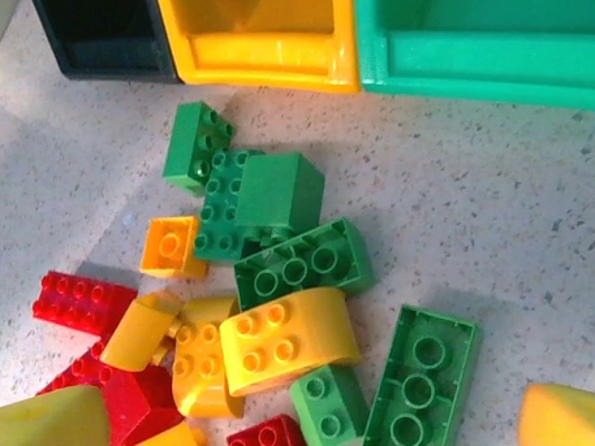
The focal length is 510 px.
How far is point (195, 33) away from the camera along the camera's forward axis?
0.30 meters

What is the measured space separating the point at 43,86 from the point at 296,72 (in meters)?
0.28

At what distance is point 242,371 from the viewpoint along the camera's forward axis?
0.713 feet

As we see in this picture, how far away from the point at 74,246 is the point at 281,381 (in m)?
0.20

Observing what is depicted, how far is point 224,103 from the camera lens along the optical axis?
1.087ft

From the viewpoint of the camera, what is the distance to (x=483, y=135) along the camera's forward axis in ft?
0.80

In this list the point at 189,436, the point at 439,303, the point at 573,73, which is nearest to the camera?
the point at 573,73

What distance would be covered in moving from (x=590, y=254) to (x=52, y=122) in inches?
15.43

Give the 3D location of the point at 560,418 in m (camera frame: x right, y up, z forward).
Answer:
(0.041, -0.031, 0.079)

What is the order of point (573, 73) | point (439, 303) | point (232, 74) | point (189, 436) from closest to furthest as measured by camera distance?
point (573, 73) → point (439, 303) → point (189, 436) → point (232, 74)

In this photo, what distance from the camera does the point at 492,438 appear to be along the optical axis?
20.3 centimetres

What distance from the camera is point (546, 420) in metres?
0.08

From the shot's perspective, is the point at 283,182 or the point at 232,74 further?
the point at 232,74

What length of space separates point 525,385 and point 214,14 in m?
0.26

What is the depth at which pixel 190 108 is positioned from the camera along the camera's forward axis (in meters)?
0.30

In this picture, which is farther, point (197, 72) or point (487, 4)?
point (197, 72)

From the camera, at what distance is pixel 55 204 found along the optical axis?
37.8cm

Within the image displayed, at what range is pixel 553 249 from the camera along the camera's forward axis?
215 mm

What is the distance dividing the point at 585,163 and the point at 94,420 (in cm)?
21.6

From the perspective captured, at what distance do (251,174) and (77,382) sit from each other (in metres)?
0.15

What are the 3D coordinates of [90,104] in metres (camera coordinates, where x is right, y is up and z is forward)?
(-0.162, 0.093, 0.398)

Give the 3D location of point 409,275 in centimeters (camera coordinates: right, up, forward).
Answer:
(5.3, -2.5, 24.0)

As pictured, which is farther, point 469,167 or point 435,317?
point 469,167
